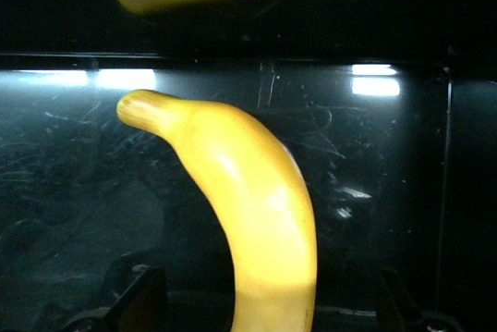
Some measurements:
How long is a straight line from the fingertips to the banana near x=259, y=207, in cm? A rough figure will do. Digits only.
5
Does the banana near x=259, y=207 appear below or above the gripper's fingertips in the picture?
above
